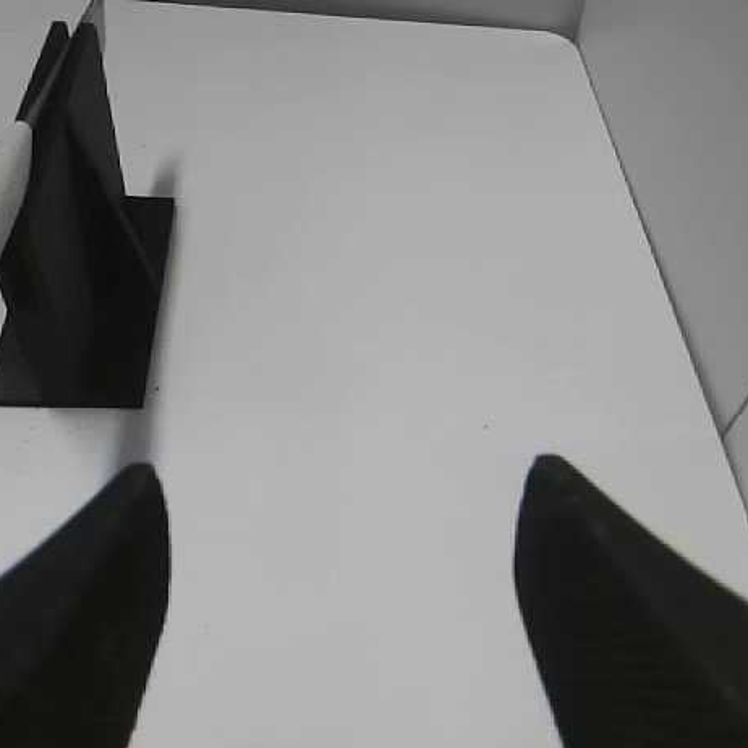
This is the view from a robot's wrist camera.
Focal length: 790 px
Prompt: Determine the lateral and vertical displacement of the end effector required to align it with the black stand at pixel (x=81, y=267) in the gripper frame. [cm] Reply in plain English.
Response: Aligning the claw with the black stand at pixel (x=81, y=267) in the end effector's frame takes 12.5 cm to the left and 4.8 cm down.

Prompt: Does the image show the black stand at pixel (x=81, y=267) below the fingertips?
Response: No.

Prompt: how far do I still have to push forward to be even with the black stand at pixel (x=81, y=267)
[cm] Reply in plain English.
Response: The black stand lies ahead of the gripper tips, along the gripper axis, by 27.7 cm.

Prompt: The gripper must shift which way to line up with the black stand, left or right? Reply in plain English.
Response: To center on the black stand, the arm must translate left.

